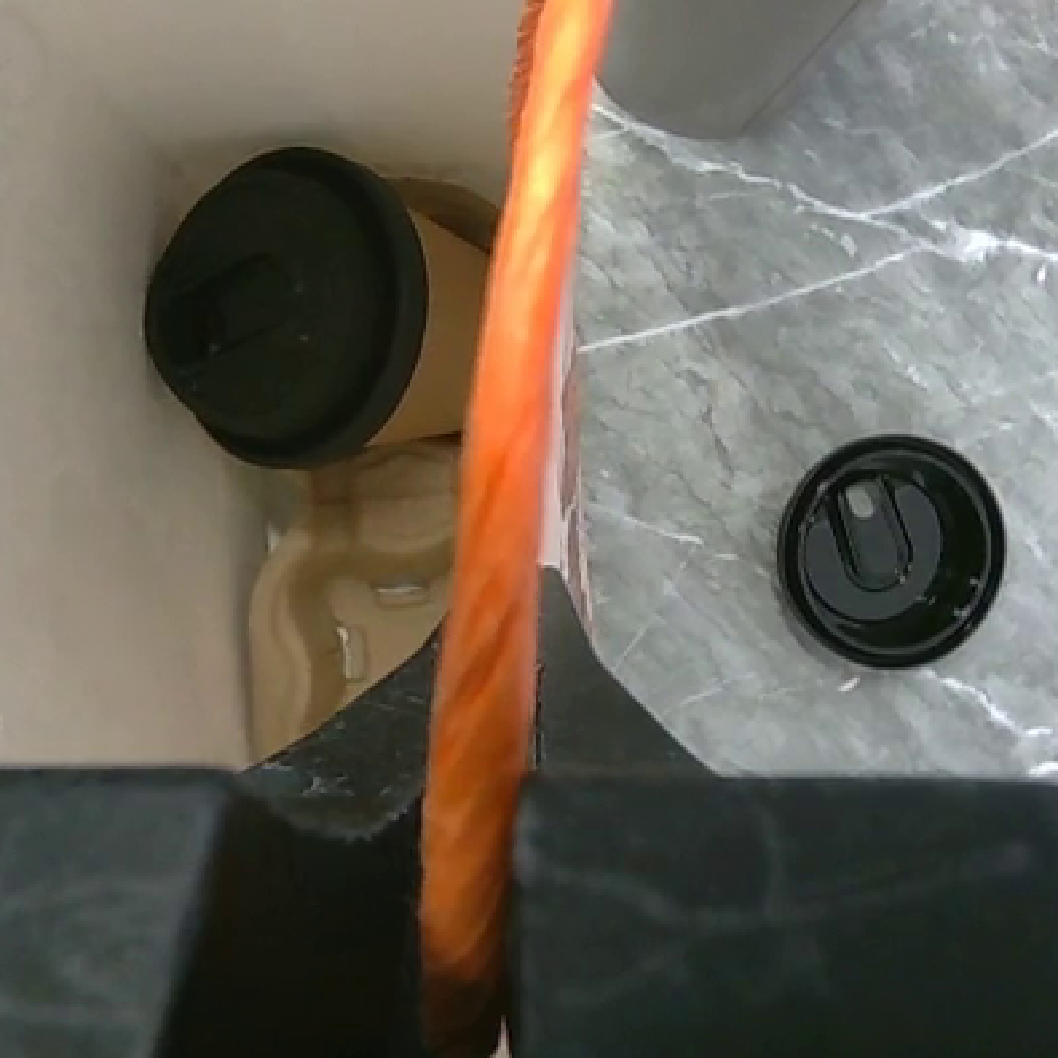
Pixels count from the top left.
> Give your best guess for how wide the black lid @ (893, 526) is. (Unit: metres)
About 0.09 m across.
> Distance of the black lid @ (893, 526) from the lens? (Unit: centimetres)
42 cm or so.
